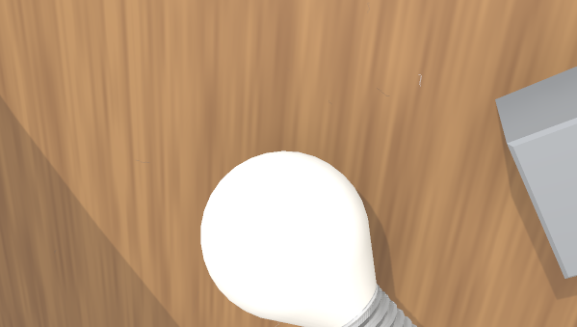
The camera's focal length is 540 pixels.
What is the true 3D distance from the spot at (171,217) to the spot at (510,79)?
14.4cm

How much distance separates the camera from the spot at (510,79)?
17.7cm

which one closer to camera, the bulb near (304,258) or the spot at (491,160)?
the bulb near (304,258)

